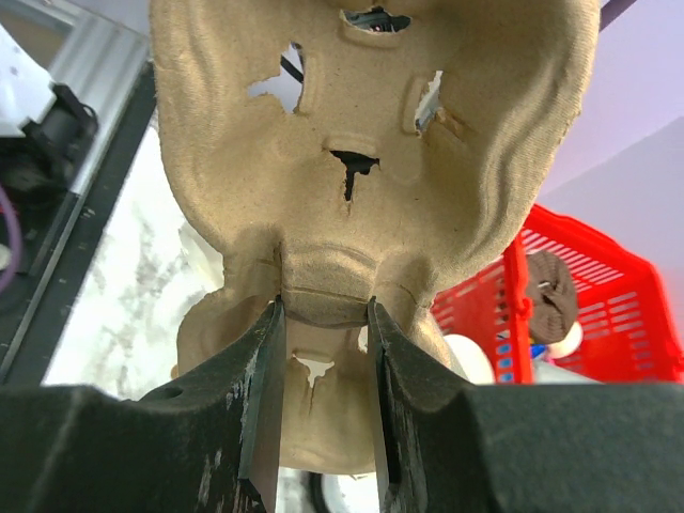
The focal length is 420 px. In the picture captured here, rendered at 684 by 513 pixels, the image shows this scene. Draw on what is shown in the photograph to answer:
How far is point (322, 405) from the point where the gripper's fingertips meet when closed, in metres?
0.041

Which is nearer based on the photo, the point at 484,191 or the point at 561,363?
the point at 484,191

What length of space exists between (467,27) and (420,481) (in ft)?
0.362

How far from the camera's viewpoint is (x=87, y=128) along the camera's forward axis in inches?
16.22

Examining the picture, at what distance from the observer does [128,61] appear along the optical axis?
0.586 meters

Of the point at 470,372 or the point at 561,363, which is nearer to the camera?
the point at 470,372

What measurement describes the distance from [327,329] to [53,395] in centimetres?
12.0

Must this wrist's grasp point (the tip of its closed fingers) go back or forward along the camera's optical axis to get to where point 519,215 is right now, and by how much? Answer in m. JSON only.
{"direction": "back", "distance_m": 0.030}

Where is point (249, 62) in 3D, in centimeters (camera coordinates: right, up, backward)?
(-2.7, 5.5, -11.6)

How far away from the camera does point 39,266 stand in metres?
0.444

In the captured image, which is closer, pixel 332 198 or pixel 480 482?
pixel 480 482

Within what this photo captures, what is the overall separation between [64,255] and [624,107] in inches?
31.71

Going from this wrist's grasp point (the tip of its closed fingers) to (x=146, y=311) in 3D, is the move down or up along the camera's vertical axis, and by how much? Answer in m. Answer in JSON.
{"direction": "down", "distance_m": 0.041}

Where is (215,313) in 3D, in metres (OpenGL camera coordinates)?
(-0.045, -0.019, -0.145)

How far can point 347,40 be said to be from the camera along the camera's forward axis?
12.3cm

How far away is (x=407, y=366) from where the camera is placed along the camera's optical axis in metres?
0.089

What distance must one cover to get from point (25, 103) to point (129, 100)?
0.799 ft

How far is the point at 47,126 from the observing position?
1.192ft

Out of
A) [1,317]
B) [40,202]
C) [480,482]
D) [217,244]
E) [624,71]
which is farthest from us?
[624,71]

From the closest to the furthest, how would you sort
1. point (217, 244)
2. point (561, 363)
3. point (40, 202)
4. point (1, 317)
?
point (217, 244) → point (1, 317) → point (40, 202) → point (561, 363)

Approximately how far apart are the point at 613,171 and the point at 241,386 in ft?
2.744

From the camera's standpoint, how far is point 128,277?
484mm

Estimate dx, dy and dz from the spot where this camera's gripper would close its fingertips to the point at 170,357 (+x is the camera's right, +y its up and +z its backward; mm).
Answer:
(-192, -93, -326)

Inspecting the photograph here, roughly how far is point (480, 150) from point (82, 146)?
1.415 ft

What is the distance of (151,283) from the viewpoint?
1.619ft

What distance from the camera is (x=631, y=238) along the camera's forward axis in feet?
2.221

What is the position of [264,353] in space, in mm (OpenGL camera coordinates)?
(-19, -23, -100)
